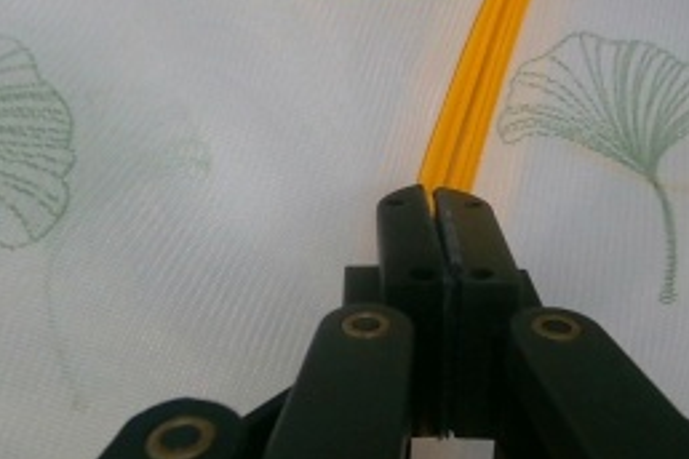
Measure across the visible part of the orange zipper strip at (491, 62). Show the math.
Actual size ≈ 1.0 cm
Edge pixels: (464, 53), (509, 68)
Apparent size = √((509 − 464)² + (68 − 53)²) = 47 px
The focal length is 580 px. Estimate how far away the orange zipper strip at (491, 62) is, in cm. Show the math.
Depth = focal length × actual size ÷ apparent size = 580 × 1.0 ÷ 47 = 12.3 cm
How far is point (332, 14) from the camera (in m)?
0.124
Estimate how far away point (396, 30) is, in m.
0.125
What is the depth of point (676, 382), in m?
0.114
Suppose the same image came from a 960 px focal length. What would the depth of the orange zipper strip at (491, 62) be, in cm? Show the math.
Depth = focal length × actual size ÷ apparent size = 960 × 1.0 ÷ 47 = 20.4 cm
